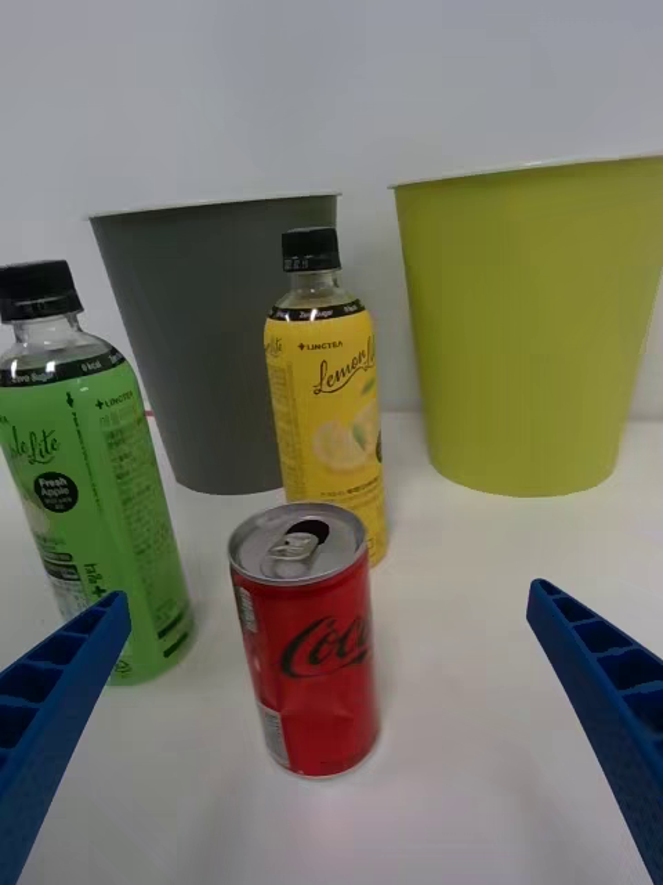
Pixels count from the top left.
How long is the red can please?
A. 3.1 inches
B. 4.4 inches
B
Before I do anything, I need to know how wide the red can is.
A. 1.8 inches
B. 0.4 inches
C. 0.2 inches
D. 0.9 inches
A
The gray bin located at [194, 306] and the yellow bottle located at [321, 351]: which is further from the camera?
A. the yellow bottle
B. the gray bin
B
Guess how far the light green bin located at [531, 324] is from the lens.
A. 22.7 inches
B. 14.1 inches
B
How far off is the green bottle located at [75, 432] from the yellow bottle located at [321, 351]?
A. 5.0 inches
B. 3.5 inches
A
